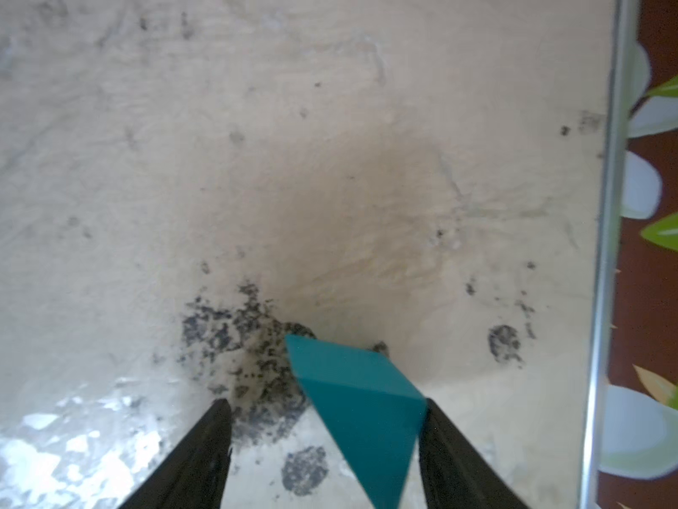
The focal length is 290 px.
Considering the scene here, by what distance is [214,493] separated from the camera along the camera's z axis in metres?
0.080

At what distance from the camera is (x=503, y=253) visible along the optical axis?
0.125 meters

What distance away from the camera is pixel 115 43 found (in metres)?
0.080

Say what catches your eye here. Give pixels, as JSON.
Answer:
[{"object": "teal block", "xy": [357, 397]}]

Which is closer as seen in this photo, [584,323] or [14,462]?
[14,462]

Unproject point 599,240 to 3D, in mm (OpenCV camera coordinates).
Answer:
(118, -6, 138)

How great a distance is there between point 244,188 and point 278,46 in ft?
0.147

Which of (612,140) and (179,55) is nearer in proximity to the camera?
(179,55)

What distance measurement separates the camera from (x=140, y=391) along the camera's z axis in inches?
3.60

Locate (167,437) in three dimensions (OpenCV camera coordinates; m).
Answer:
(-0.059, 0.059, 0.095)

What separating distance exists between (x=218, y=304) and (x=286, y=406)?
0.144ft

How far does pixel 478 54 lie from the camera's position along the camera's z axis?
11.3cm

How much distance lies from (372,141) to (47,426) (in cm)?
13.8

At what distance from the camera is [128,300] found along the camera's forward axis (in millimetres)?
88

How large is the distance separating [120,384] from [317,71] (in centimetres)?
11.7

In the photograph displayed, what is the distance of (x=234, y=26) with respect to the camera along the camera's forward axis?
8.9 centimetres

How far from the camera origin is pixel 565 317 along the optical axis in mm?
137
